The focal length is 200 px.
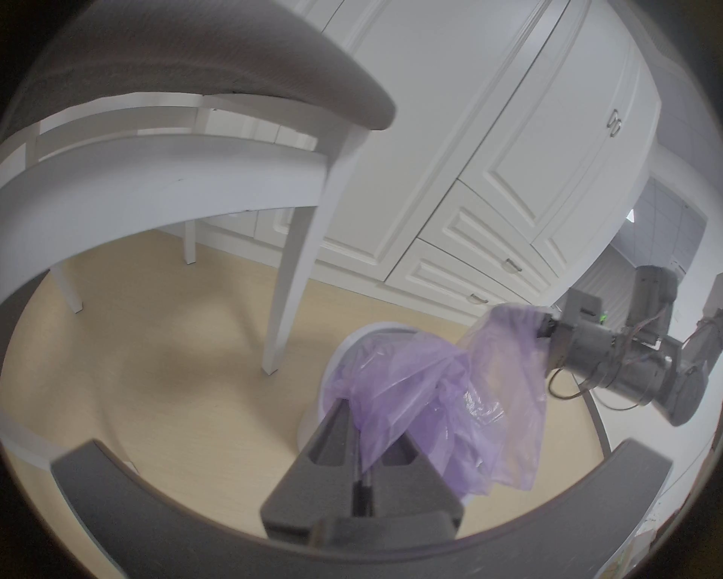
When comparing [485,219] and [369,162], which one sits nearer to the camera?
[369,162]

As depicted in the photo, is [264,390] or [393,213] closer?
[264,390]

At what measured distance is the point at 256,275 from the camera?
0.505m

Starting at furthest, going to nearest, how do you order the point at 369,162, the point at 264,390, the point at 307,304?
the point at 307,304
the point at 369,162
the point at 264,390

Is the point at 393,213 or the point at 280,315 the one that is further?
the point at 393,213

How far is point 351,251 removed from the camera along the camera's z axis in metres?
0.532

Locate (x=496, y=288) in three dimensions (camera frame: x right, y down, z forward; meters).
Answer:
(0.529, -0.007, 0.673)

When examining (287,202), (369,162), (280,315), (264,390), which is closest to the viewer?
(287,202)

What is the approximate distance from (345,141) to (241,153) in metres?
0.074

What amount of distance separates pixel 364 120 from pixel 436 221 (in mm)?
445

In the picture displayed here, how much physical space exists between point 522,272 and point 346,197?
2.295ft

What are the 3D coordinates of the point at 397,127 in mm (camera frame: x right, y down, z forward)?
(73, -331, 322)

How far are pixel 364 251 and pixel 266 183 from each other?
45.0cm

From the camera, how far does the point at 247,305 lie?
430 mm

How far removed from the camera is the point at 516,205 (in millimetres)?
441

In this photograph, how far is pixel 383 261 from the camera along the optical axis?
558 millimetres

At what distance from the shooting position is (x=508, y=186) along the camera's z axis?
40.6 cm

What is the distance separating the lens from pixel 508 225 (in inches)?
19.01

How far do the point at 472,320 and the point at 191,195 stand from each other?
38.27 inches

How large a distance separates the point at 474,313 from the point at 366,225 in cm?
61.5

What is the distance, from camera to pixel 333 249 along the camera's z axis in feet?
1.712

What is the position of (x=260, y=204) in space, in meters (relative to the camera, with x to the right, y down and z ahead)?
(-0.058, -0.050, 0.099)

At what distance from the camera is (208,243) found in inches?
18.58
